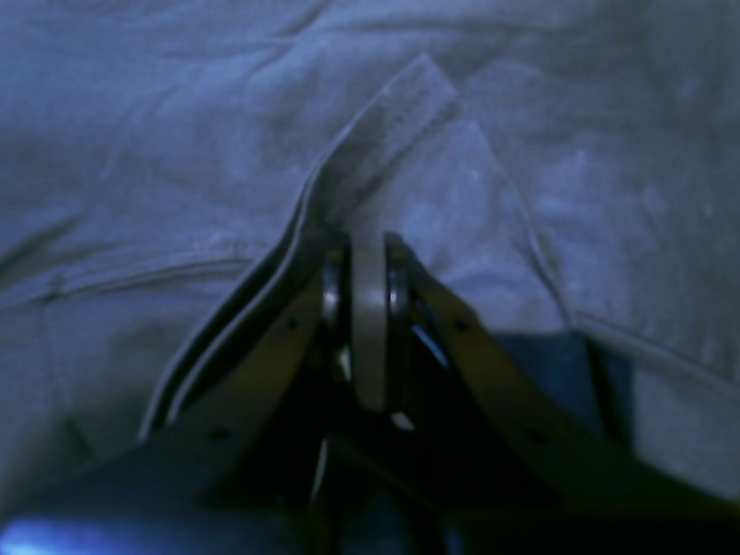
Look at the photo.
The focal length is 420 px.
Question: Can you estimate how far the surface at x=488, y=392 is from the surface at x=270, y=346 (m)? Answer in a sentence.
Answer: The vector from the surface at x=270, y=346 to the surface at x=488, y=392 has a length of 0.039 metres.

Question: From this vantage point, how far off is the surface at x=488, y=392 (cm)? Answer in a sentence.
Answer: Along the camera's viewing axis, the surface at x=488, y=392 is 6.7 centimetres out.

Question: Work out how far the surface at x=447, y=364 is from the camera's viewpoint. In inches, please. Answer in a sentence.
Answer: The range from the camera to the surface at x=447, y=364 is 3.1 inches.

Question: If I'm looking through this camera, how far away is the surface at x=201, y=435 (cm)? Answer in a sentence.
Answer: The range from the camera to the surface at x=201, y=435 is 5.8 centimetres.

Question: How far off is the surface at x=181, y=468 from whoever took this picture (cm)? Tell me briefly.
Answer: The surface at x=181, y=468 sits 5.1 centimetres from the camera.

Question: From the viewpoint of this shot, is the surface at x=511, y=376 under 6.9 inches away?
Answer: yes

